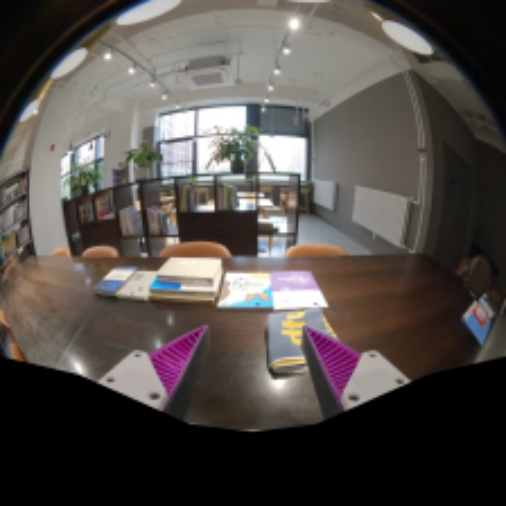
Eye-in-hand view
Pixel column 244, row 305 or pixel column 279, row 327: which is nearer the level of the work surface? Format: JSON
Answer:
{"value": "pixel column 244, row 305"}
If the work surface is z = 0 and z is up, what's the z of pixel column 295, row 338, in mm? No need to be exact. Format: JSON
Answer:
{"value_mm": 45}
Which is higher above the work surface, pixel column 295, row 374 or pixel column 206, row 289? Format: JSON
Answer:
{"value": "pixel column 206, row 289"}
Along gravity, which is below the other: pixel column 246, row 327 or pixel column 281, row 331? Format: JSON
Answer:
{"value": "pixel column 246, row 327"}
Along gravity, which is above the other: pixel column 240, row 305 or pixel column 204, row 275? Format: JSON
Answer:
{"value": "pixel column 204, row 275"}
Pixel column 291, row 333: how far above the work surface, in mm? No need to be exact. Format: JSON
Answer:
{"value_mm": 47}
